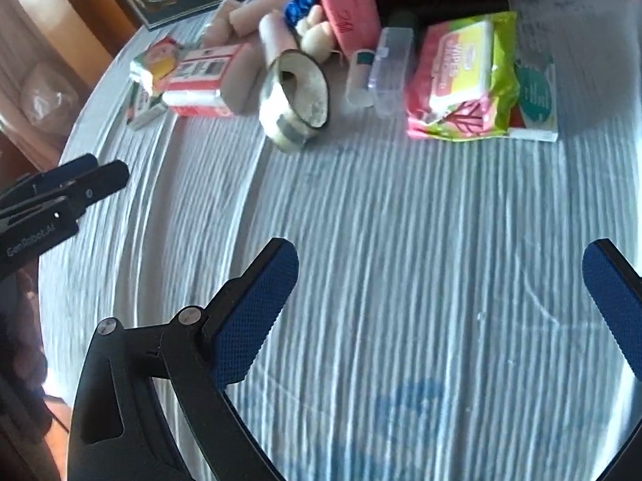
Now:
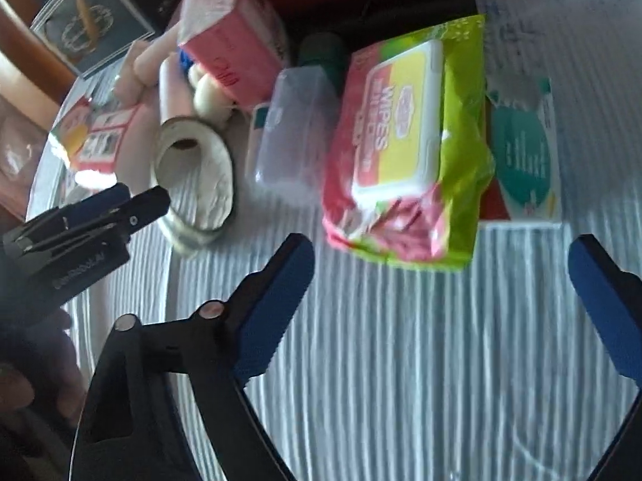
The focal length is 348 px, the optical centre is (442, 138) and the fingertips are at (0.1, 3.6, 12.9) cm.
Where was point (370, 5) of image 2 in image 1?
out of view
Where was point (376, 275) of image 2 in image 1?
[436, 158]
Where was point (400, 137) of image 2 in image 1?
[466, 69]
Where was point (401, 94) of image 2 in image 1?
[467, 47]
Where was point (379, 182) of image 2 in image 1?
[452, 92]
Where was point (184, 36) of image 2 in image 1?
out of view
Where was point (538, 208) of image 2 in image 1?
[543, 123]
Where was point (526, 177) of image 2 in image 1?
[536, 106]
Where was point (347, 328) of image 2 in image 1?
[412, 196]
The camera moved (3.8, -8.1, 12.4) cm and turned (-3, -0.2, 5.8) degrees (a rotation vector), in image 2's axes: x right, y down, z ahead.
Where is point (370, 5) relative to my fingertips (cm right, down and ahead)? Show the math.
In image 1: out of view, so can't triangulate
Estimated depth ~ 27.0 cm
Right of the camera ~ -6.0 cm
Down from the camera ~ -11.1 cm
From the fingertips = (right, down, depth) - fingertips = (-6.0, -11.1, 27.0) - (0.1, 3.6, 12.9) = (-6.1, -14.7, 14.1) cm
Between the fingers? no
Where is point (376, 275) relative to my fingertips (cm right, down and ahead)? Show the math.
In image 1: (436, 158)
Lens distortion: too large to triangulate
Estimated depth ~ 20.4 cm
Right of the camera ~ -4.2 cm
Down from the camera ~ 8.6 cm
From the fingertips = (right, down, depth) - fingertips = (-4.2, 8.6, 20.4) - (0.1, 3.6, 12.9) = (-4.3, 5.0, 7.5) cm
Between the fingers? no
